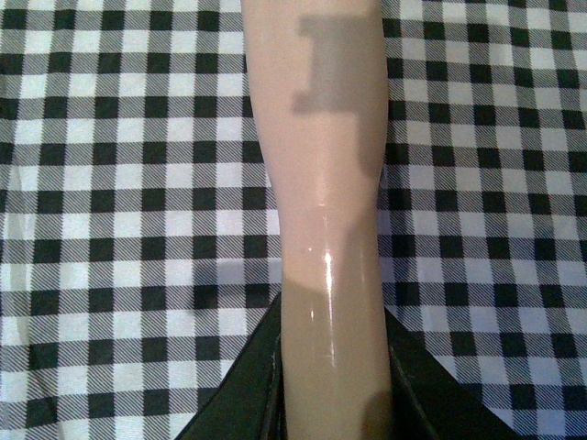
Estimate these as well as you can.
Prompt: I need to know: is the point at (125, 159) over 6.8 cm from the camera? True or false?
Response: true

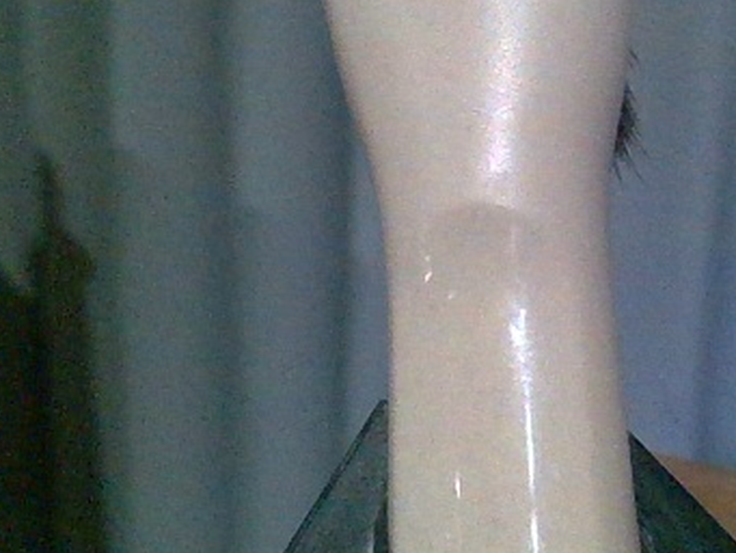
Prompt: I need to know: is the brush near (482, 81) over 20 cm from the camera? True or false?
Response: false

